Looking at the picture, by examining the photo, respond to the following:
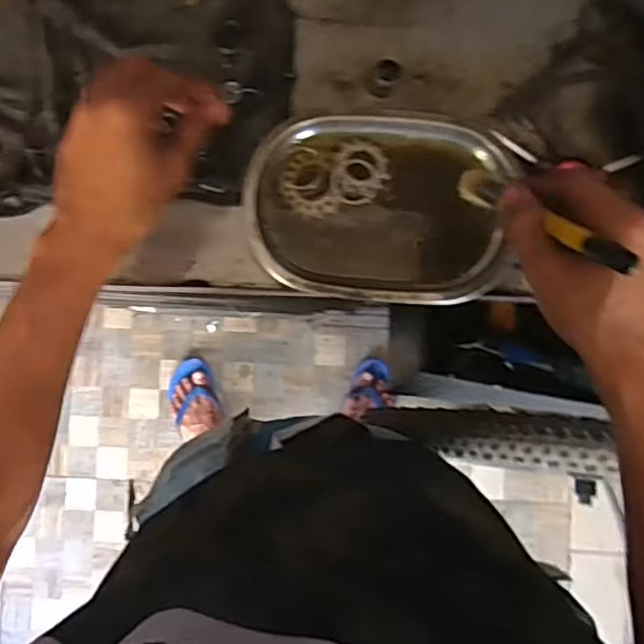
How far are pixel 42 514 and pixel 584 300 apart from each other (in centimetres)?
125.5

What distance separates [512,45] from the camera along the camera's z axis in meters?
0.577

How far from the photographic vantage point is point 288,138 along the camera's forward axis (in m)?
0.530

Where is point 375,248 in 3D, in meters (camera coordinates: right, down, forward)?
(0.043, -0.065, 0.574)

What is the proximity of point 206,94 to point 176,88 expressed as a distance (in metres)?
0.038

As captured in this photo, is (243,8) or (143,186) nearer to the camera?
(143,186)

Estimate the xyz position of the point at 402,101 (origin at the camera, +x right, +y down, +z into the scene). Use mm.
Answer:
(66, -190, 568)

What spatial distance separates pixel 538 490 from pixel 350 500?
1.187 m

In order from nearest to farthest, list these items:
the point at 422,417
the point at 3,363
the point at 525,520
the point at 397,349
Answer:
1. the point at 3,363
2. the point at 397,349
3. the point at 422,417
4. the point at 525,520

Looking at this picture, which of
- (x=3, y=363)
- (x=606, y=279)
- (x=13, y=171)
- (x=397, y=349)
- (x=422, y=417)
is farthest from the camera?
(x=422, y=417)

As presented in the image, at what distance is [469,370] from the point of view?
2.629 feet

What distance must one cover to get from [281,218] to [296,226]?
0.051 feet

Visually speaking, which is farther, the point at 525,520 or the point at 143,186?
the point at 525,520

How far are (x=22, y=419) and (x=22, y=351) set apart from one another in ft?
0.135

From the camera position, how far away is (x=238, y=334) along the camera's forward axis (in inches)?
55.20

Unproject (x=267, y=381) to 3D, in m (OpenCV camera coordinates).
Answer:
(-0.120, 0.122, 1.357)

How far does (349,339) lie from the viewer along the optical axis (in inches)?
53.35

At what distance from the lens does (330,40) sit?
564 mm

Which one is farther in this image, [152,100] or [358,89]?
[358,89]

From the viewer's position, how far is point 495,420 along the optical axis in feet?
2.699

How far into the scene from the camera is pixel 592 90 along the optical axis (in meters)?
0.589

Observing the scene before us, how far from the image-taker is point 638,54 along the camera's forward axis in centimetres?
57.1

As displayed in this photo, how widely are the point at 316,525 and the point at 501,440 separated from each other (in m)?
0.519
